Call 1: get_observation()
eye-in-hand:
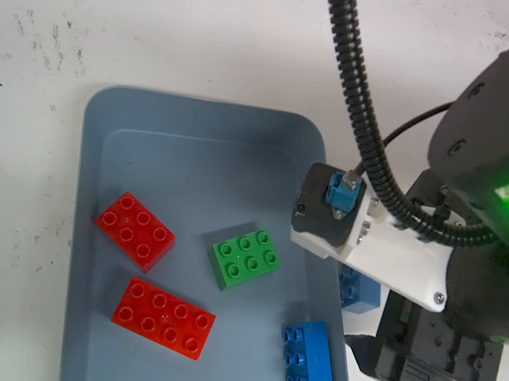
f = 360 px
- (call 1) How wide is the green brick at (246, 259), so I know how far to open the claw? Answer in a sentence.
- To grasp the green brick at (246, 259), the gripper must open about 3.3 cm.
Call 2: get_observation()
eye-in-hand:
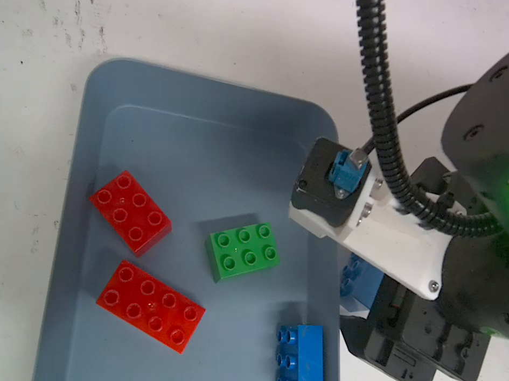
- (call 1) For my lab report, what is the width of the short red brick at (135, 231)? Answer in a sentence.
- The width of the short red brick at (135, 231) is 3.2 cm.
